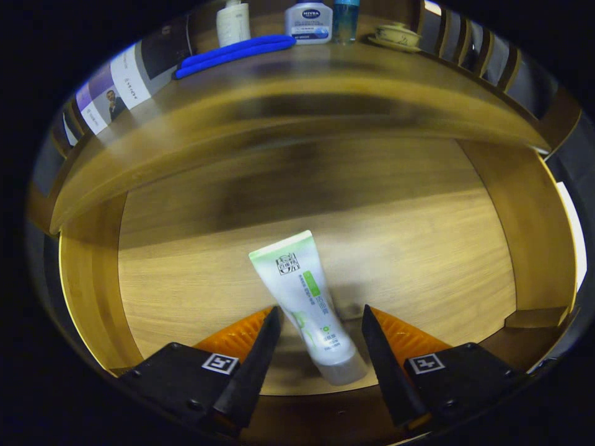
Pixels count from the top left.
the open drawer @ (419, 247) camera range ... 15.4 centimetres
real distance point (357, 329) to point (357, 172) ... 16.5 centimetres
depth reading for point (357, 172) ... 18.8 centimetres
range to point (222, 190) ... 19.6 centimetres
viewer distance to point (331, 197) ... 18.1 centimetres
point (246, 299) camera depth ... 15.6 centimetres
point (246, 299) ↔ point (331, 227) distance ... 10.2 centimetres
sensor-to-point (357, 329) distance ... 13.8 centimetres
